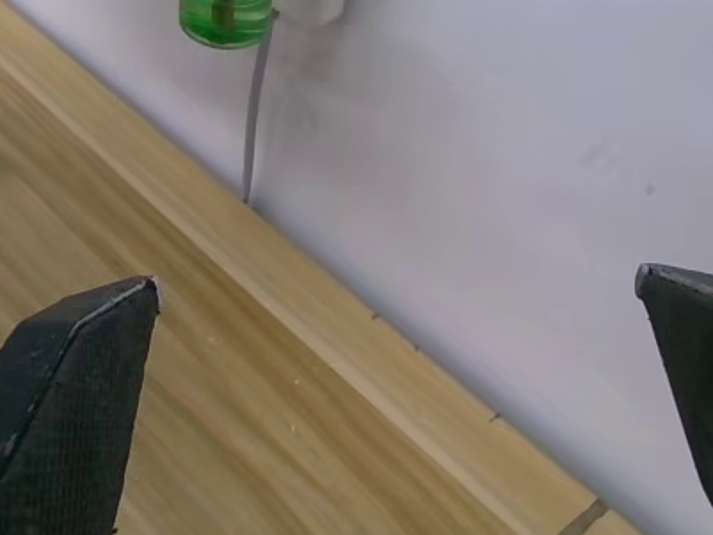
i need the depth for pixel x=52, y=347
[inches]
2.9 inches
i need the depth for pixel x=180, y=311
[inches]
16.9 inches
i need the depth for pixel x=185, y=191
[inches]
19.5 inches
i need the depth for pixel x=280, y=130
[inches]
19.3 inches
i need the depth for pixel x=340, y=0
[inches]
13.6 inches
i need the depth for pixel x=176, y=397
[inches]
15.3 inches
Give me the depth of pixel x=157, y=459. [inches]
14.2 inches
